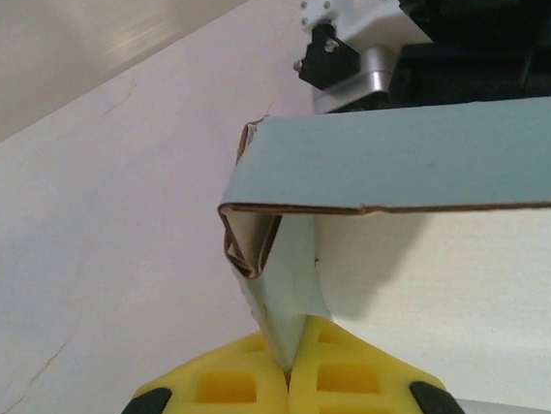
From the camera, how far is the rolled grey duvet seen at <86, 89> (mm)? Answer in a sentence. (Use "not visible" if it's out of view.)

not visible

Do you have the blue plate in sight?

No.

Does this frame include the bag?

No.

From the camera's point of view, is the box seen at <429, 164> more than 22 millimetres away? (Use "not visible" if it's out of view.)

Yes.

